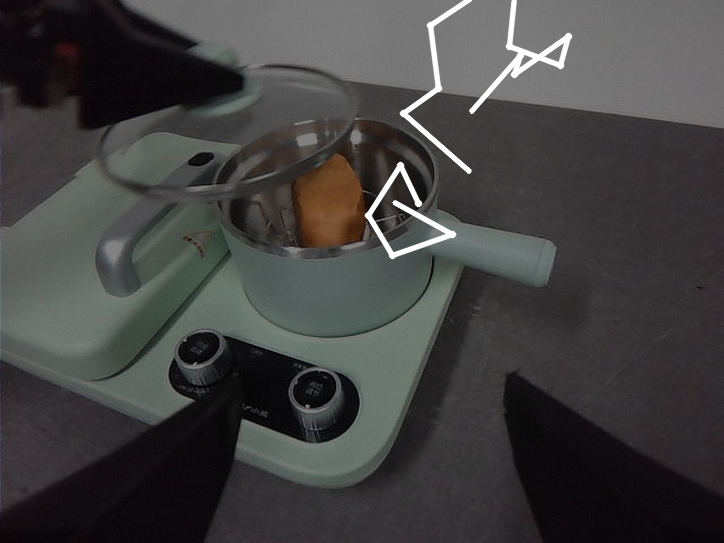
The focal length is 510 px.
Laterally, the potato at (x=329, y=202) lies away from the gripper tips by 1 inch to the left.
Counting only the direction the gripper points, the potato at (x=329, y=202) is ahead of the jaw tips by 9 inches.
